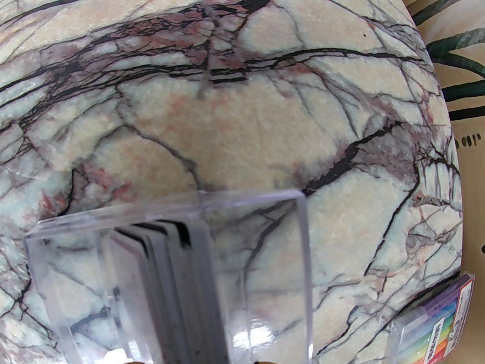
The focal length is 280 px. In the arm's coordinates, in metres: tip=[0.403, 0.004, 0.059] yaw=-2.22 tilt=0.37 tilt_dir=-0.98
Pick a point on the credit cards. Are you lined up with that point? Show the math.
Credit cards: pixel (196, 290)
Where the gripper would land: (209, 353)
Offset right in the picture ≈ -0.004 m
Offset up in the picture ≈ 0.026 m
Picture right, in the arm's axes = (cos(yaw), sin(yaw)) = (cos(-2.22), sin(-2.22)) = (-0.605, -0.797)
Picture up, in the arm's axes = (-sin(yaw), cos(yaw)) = (0.797, -0.605)
Move = offset right × picture right + offset up × picture up = -0.004 × (-0.605, -0.797) + 0.026 × (0.797, -0.605) = (0.023, -0.013) m
New position = tip + move = (0.403, 0.004) + (0.023, -0.013) = (0.426, -0.009) m
Distance to move = √(0.023² + (-0.013)²) = 0.026 m
Lined up (within 0.02 m)? 0.026 ≥ 0.02, so no
